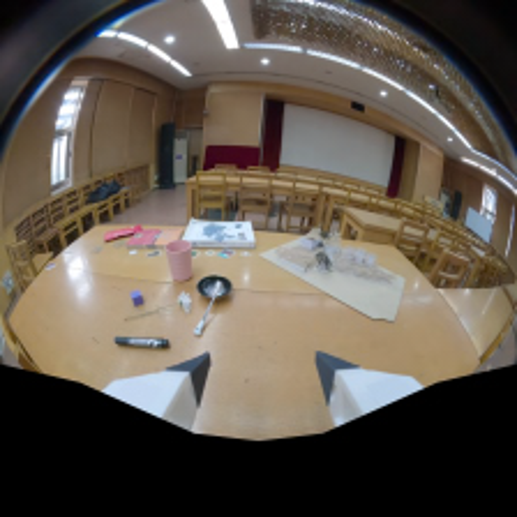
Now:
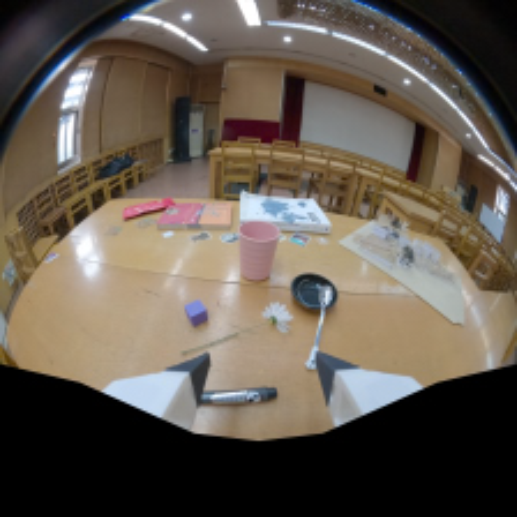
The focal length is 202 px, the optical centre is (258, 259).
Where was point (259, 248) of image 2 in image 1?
[177, 257]
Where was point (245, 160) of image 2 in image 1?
[218, 187]
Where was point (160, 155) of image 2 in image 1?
[146, 181]
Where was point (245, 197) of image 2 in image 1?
[192, 223]
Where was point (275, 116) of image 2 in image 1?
[255, 141]
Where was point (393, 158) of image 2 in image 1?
[373, 174]
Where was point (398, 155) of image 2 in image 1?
[378, 171]
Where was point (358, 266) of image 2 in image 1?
[270, 271]
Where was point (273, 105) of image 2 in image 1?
[253, 129]
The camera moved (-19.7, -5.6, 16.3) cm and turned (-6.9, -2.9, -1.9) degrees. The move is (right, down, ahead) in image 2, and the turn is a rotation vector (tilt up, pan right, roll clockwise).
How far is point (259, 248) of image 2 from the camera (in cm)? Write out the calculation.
Same point in image 1: (177, 257)
Lens distortion: too large to triangulate
Depth by eye ≈ 36.3 cm
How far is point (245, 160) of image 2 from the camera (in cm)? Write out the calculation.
Same point in image 1: (218, 187)
Lens distortion: too large to triangulate
Depth by eye ≈ 201.7 cm
